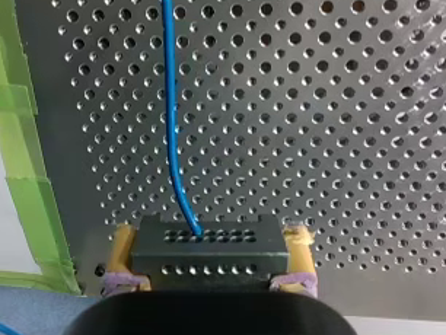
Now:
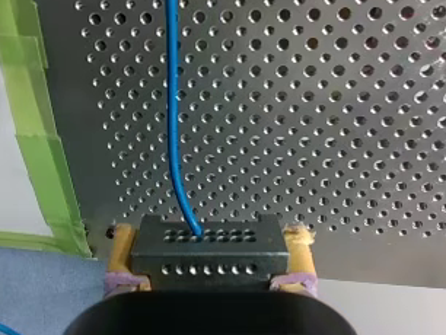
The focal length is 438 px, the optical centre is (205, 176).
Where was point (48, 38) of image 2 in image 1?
[38, 87]
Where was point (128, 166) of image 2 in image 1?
[117, 207]
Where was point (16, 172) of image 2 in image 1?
[6, 213]
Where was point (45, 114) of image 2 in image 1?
[35, 157]
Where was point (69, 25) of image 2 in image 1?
[58, 75]
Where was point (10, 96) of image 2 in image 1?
[1, 141]
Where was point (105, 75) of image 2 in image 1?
[94, 121]
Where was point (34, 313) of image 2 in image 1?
out of view
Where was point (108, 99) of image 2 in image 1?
[97, 144]
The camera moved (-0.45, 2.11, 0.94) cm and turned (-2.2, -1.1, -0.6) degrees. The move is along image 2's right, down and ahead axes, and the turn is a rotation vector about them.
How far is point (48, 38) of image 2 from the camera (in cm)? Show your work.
Match in image 1: (38, 87)
Lens distortion: small
With the camera's turn undone = (38, 87) rotated by (2.2, 1.1, 0.6) degrees = (47, 68)
Shift in y = 68 - 38 = 30 px
Pixels from centre = 68 - 176 = -108 px
Depth = (focal length * move down - pixels from centre * move ahead) / shift = (438 * 2.11 - (-108) * 0.94) / 30 = (924.18 - (-101.52)) / 30 = 1025.7 / 30 = 34.2 cm
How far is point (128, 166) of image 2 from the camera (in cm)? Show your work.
Match in image 1: (117, 207)
Lens distortion: small
With the camera's turn undone = (117, 207) rotated by (2.2, 1.1, 0.6) degrees = (126, 189)
Shift in y = 189 - 166 = 23 px
Pixels from centre = 189 - 176 = 13 px
Depth = (focal length * move down - pixels from centre * move ahead) / shift = (438 * 2.11 - 13 * 0.94) / 23 = (924.18 - 12.22) / 23 = 911.96 / 23 = 39.7 cm
